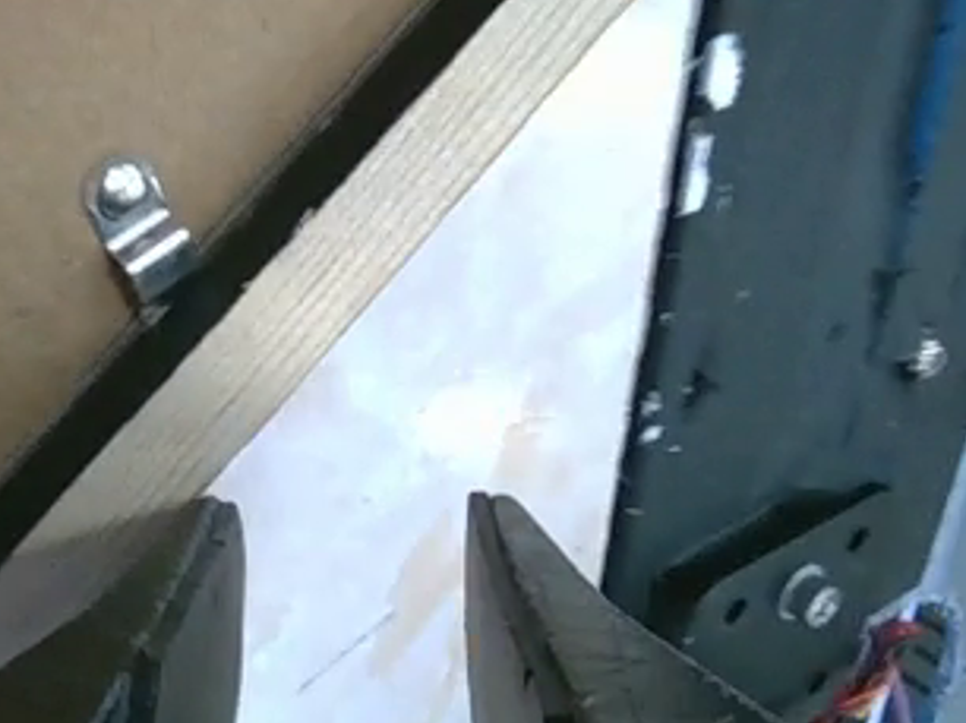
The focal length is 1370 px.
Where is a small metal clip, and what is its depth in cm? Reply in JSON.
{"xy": [137, 228], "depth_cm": 14.2}
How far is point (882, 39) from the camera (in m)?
0.230
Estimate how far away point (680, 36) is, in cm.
20.1
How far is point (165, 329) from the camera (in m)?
0.149
